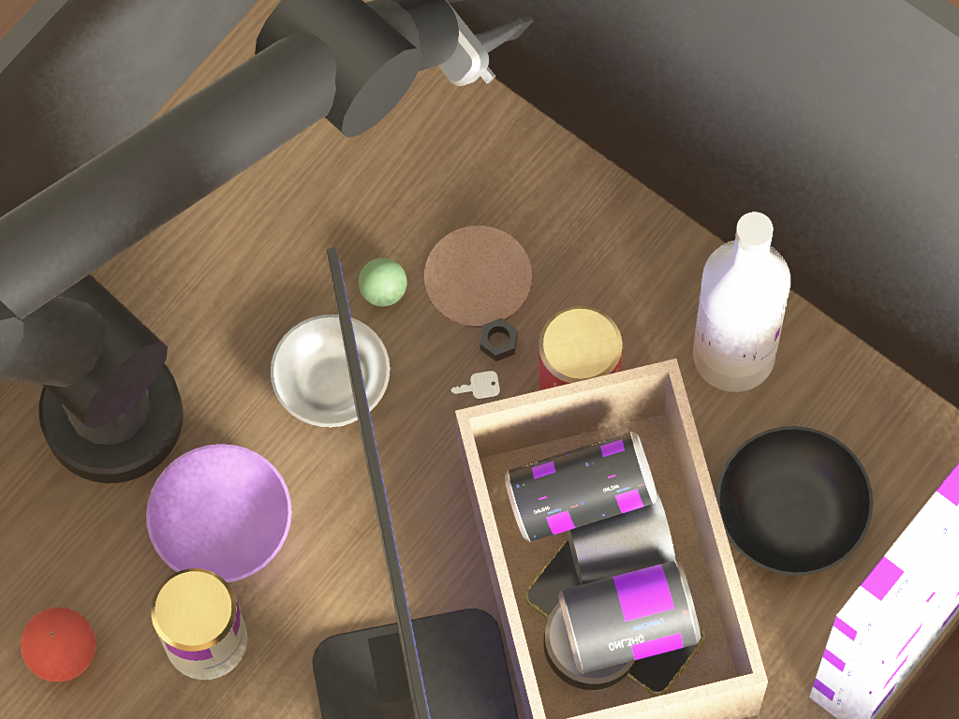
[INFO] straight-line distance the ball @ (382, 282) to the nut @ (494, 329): 0.11 m.
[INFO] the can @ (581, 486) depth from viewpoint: 2.66 m.
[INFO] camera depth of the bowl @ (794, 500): 2.77 m.
